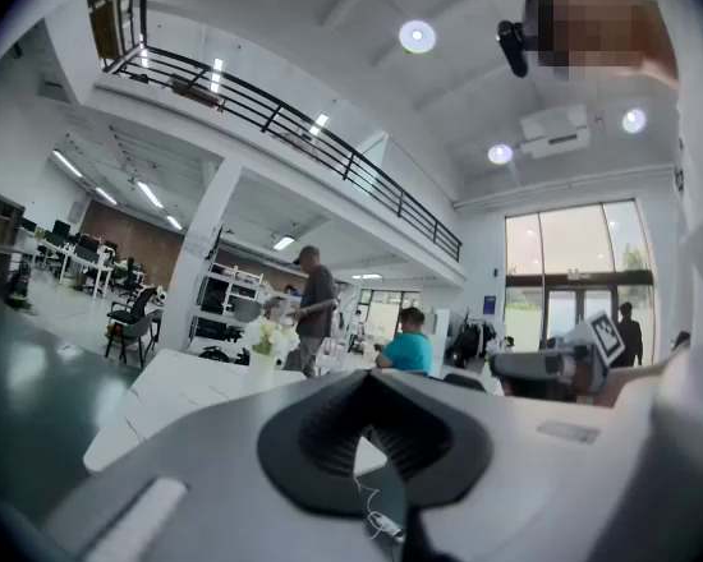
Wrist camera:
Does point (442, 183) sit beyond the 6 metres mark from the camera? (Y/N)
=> N
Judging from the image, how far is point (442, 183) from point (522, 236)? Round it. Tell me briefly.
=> The vector from point (442, 183) to point (522, 236) has a length of 2.5 metres.
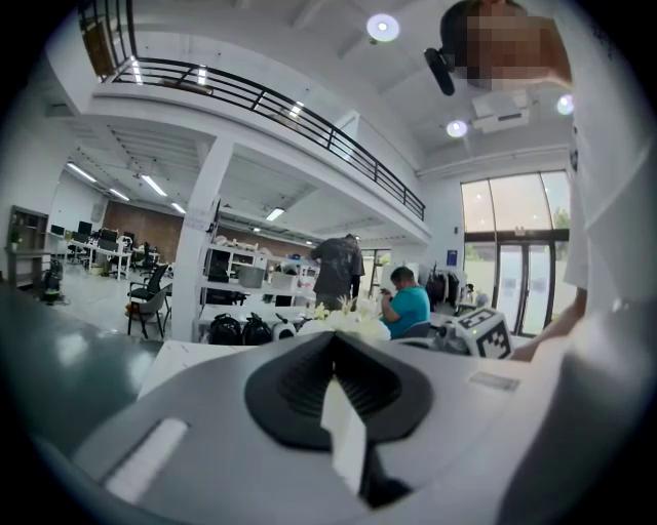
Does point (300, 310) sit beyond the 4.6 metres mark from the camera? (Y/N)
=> N
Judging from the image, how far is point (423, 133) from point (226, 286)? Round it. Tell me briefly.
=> The vector from point (423, 133) to point (226, 286) has a length of 6.2 metres.
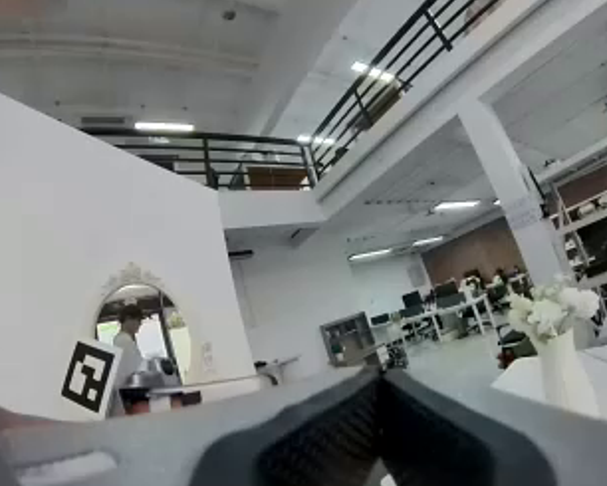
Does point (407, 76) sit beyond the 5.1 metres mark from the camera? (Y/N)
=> N
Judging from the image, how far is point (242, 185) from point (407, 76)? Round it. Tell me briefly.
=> The vector from point (242, 185) to point (407, 76) has a length of 2.5 metres.
